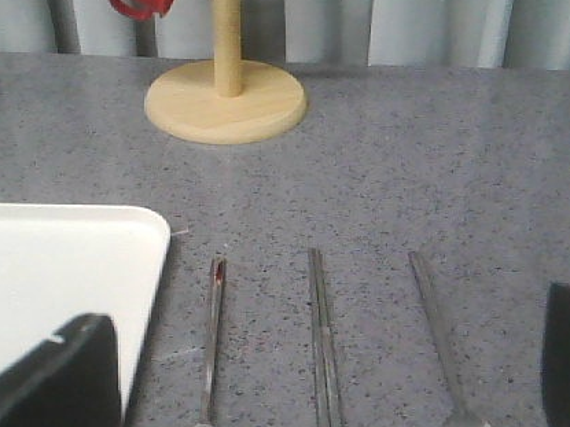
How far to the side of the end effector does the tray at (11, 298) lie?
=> Left by 196 mm.
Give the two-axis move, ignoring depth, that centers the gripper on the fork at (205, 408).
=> Left by 66 mm, then down by 171 mm.
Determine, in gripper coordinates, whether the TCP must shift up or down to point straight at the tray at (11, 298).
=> Down.
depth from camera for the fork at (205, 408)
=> 358 mm.
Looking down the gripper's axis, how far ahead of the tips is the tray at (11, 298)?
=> 265 mm.
